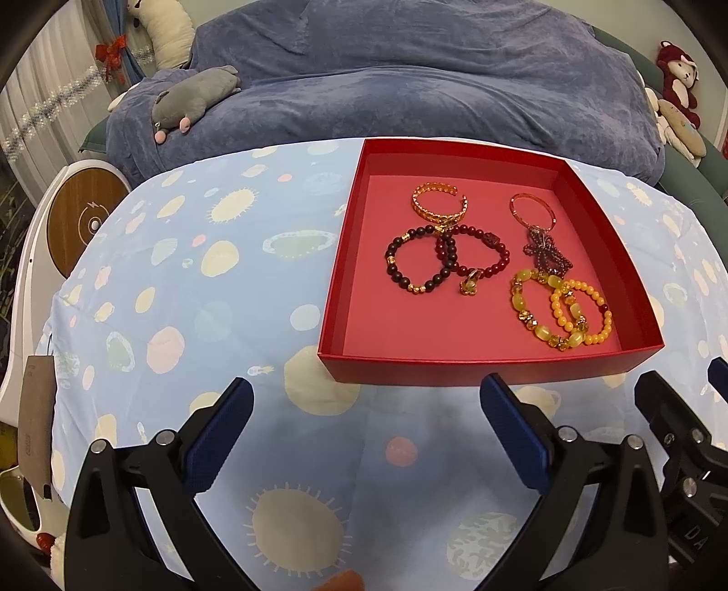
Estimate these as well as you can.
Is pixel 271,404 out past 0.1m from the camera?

yes

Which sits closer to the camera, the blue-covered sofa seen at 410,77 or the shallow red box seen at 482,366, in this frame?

shallow red box

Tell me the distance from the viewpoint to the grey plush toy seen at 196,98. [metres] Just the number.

0.691

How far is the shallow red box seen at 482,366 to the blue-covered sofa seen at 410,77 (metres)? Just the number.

0.943

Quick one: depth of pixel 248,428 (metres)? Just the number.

0.163

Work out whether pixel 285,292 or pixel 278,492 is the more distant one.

pixel 285,292

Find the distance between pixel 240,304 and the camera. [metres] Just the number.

0.221

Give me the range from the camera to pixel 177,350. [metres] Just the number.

0.199

